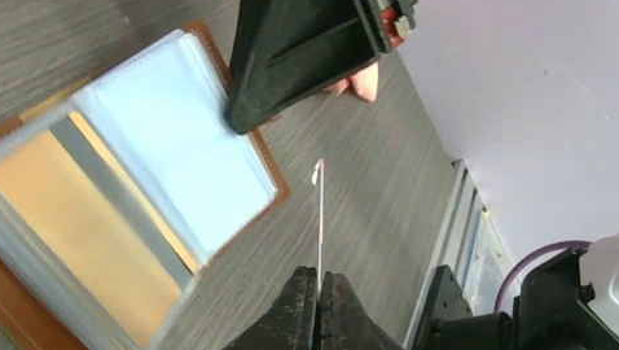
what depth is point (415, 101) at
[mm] 624 mm
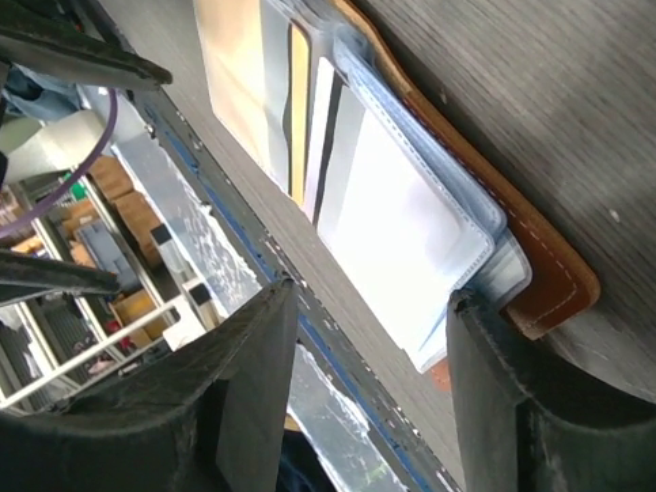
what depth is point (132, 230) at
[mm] 4181 mm
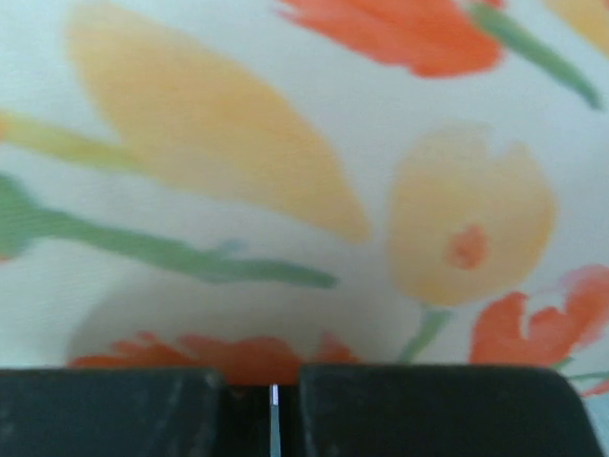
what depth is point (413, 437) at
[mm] 31 mm
